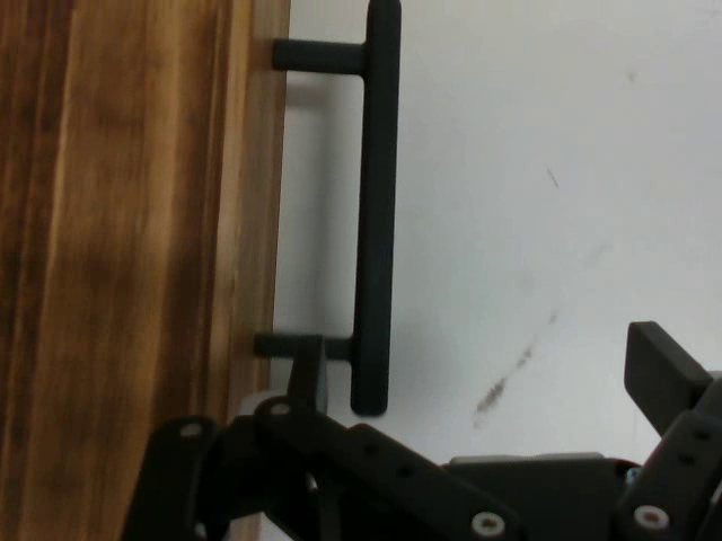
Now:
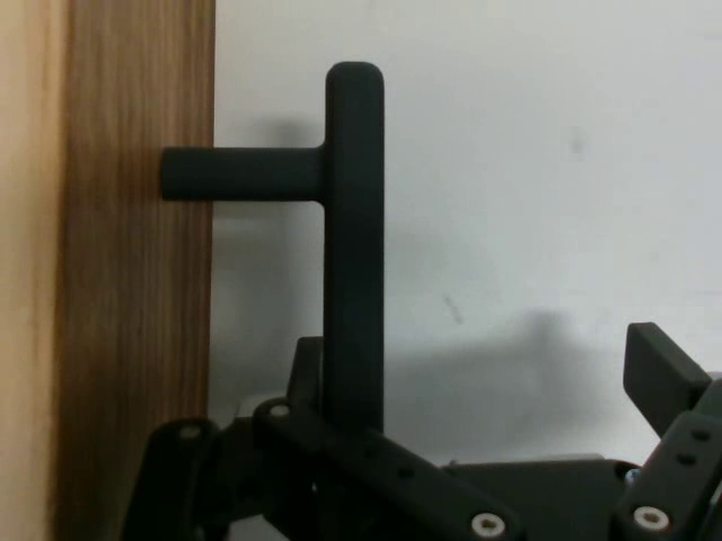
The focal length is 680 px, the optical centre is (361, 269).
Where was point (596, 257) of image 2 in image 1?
[645, 148]
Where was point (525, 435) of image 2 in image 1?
[599, 254]
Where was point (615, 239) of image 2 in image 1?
[657, 137]
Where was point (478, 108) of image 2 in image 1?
[573, 54]
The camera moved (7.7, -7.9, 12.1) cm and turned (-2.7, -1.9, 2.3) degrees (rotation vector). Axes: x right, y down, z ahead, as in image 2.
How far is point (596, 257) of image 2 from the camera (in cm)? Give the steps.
In image 1: (645, 148)
Lens distortion: small
Corrected for the turn = (645, 148) rotated by (2.7, 1.9, -2.3) degrees = (669, 101)
Parallax in y = 101 − 257 = -156 px
Pixels from centre = 101 − 269 = -168 px
Depth = (focal length × move down − pixels from centre × move ahead) ÷ parallax = (680 × (-7.9) − (-168) × 12.1) ÷ (-156) = (-5372 − (-2032.8)) ÷ (-156) = -3339.2 ÷ (-156) = 21.4 cm
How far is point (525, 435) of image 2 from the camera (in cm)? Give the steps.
In image 1: (599, 254)
Lens distortion: small
Corrected for the turn = (599, 254) rotated by (2.7, 1.9, -2.3) degrees = (624, 211)
Parallax in y = 211 − 435 = -224 px
Pixels from centre = 211 − 269 = -58 px
Depth = (focal length × move down − pixels from centre × move ahead) ÷ parallax = (680 × (-7.9) − (-58) × 12.1) ÷ (-224) = (-5372 − (-701.8)) ÷ (-224) = -4670.2 ÷ (-224) = 20.8 cm
